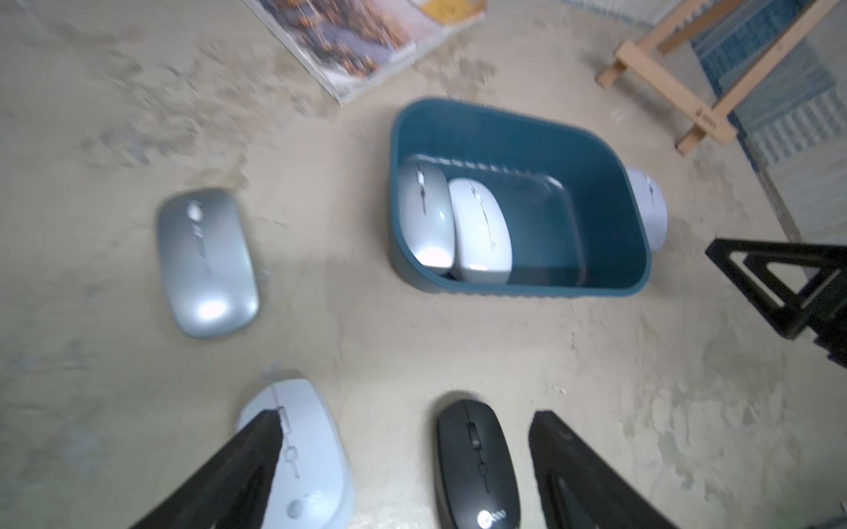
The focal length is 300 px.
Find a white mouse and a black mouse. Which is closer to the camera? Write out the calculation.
White mouse: pixel (651, 206), depth ≈ 34.7 cm
Black mouse: pixel (474, 457), depth ≈ 21.2 cm
Depths: 21.2 < 34.7
Closer to the camera: black mouse
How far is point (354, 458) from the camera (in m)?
0.211
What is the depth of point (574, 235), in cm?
32.9
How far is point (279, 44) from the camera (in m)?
0.298
